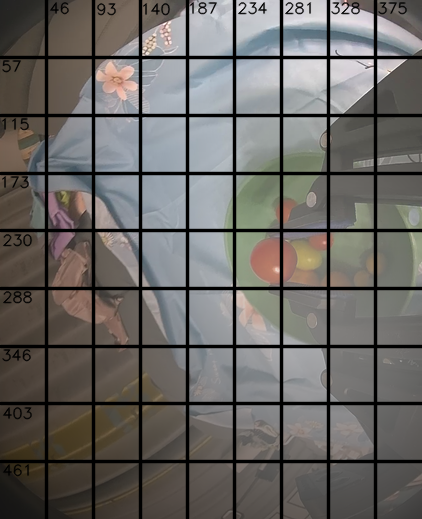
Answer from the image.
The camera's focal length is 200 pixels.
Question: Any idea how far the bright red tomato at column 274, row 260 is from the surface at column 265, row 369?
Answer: 411 mm

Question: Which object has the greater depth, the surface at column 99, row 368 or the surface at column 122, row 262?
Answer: The surface at column 99, row 368

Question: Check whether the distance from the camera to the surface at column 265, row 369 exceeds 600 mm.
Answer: No

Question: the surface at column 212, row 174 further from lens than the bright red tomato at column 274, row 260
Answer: Yes

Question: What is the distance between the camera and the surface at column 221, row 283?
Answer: 393 mm

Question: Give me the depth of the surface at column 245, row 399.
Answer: 583 mm

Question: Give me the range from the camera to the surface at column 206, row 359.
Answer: 600 mm

